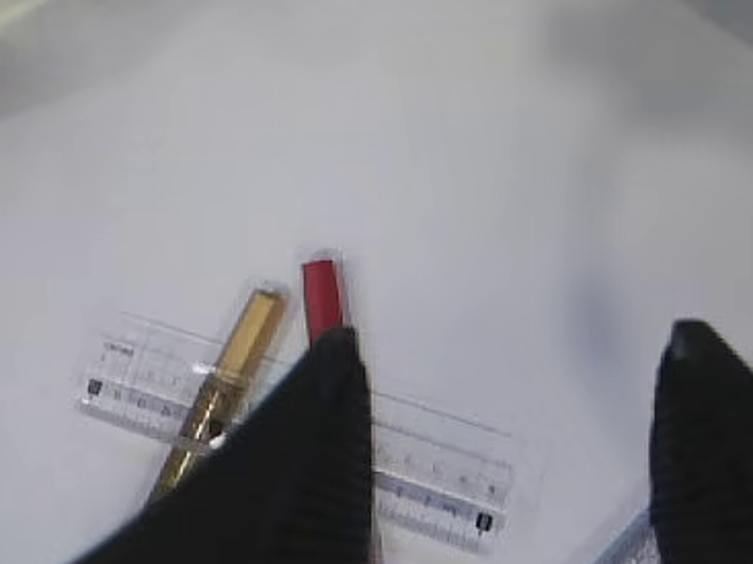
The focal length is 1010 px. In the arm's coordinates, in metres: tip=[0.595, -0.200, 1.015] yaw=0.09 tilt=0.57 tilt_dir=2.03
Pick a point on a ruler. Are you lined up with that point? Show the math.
Ruler: at (450, 468)
Going straight down, the gripper lands at: (644, 278)
Offset right in the picture ~ -0.068 m
Offset up in the picture ~ -0.064 m
Picture right, in the arm's axes = (cos(yaw), sin(yaw)) = (cos(0.09), sin(0.09)) = (0.996, 0.090)
Picture up, in the arm's axes = (-sin(yaw), cos(yaw)) = (-0.090, 0.996)
Move = offset right * picture right + offset up * picture up = -0.068 * (0.996, 0.090) + (-0.064) * (-0.090, 0.996) = (-0.062, -0.070) m
New position = tip + move = (0.595, -0.200) + (-0.062, -0.070) = (0.533, -0.270) m
Length of the move = sqrt((-0.062)**2 + (-0.070)**2) = 0.094 m
Lined up (within 0.02 m)? 0.094 >= 0.02, so no
